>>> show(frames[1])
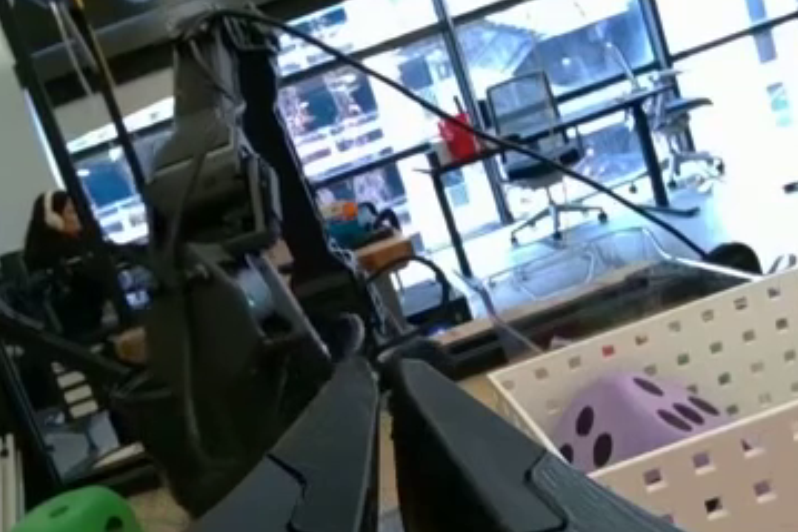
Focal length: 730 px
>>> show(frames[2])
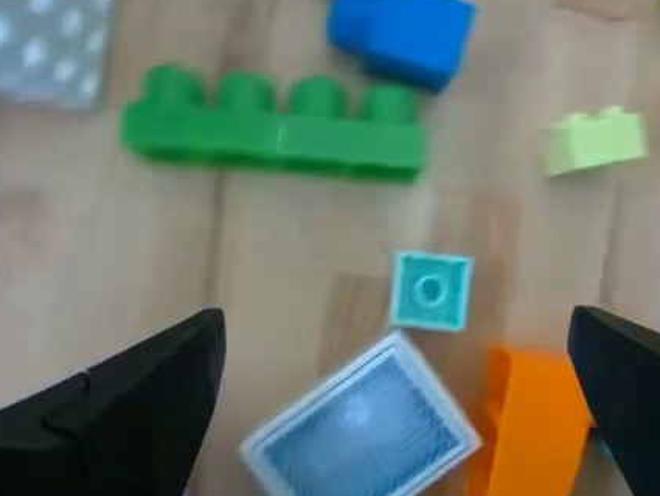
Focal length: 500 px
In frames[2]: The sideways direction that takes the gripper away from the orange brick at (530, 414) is left.
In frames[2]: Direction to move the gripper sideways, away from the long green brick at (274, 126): right.
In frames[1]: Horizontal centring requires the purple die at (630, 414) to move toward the left.
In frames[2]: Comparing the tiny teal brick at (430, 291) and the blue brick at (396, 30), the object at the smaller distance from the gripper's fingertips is the tiny teal brick.
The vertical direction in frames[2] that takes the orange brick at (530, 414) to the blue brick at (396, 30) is up.
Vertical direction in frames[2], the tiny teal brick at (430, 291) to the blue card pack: down.
